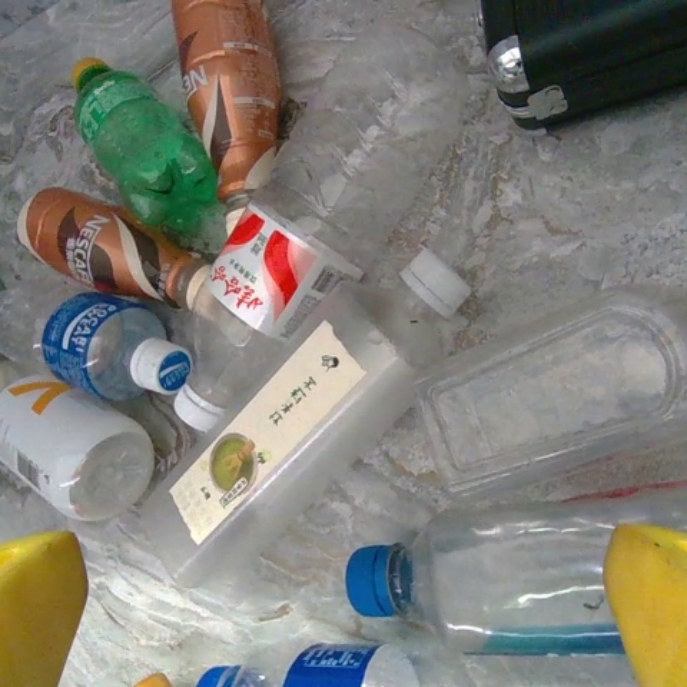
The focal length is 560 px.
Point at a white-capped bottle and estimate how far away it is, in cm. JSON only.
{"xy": [85, 457], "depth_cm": 31.5}
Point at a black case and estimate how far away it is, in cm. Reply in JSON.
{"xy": [568, 57], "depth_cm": 21.3}
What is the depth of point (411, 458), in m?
0.285
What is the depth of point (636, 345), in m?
0.191
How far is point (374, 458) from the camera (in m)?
0.295
